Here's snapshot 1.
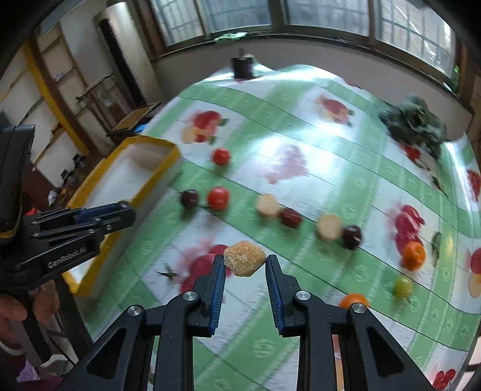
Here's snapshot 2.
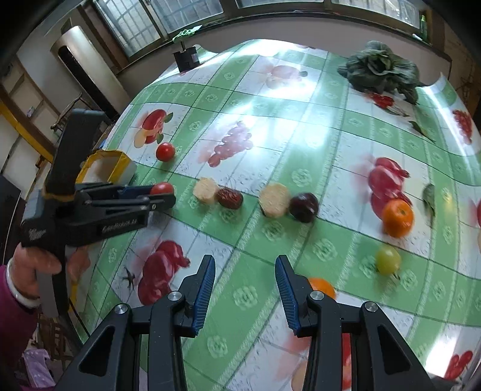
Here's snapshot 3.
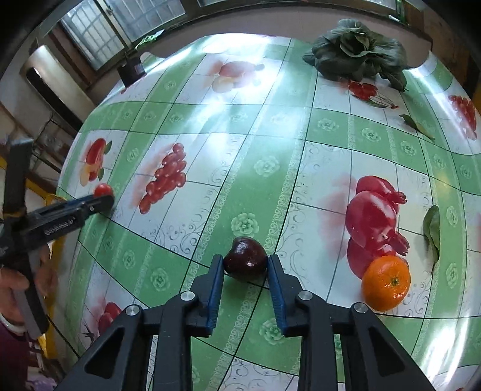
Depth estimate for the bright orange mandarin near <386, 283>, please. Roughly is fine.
It's 8 centimetres away.

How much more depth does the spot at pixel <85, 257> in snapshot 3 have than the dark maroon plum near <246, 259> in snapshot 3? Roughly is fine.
It's 8 centimetres farther away.

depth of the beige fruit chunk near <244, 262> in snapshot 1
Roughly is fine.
11 centimetres from the camera.

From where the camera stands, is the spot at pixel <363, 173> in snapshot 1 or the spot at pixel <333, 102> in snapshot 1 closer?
Going with the spot at pixel <363, 173> in snapshot 1.

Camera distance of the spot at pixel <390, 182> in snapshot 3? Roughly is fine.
Roughly 12 centimetres from the viewpoint.

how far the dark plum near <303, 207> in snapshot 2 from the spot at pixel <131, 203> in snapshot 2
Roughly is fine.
Looks like 16 centimetres.

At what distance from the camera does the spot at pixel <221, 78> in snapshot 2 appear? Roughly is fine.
It's about 30 centimetres away.

